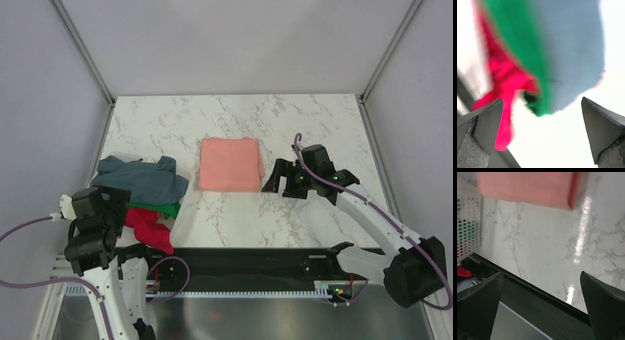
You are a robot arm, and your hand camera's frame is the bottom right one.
sideways offset of the basket at (465,217) from fingertips = Left 19.3 cm
the basket at (465,217) along-axis distance ahead of gripper = 21.7 cm
